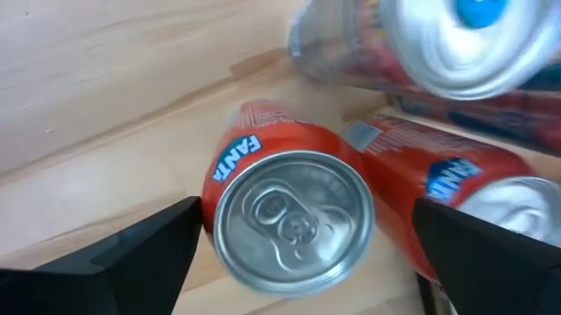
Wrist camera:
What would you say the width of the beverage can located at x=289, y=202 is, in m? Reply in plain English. Maybe 0.060 metres.
